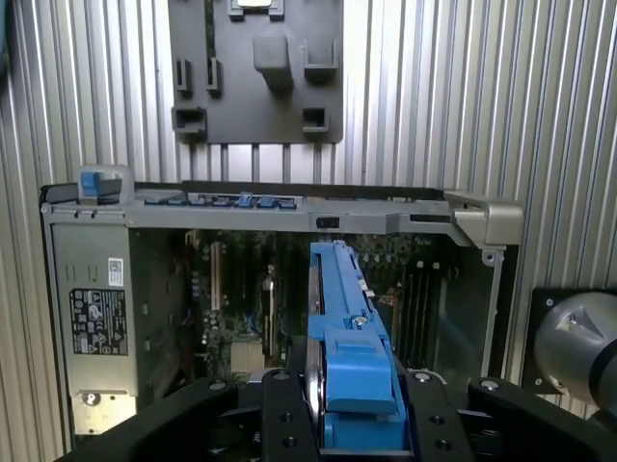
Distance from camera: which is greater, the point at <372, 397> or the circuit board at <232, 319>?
circuit board at <232, 319>
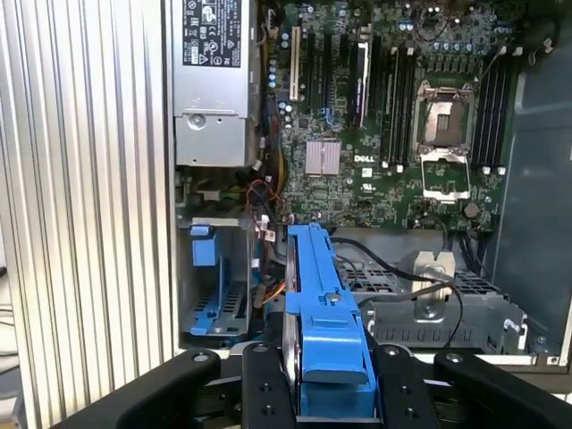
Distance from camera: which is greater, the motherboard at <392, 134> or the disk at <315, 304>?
motherboard
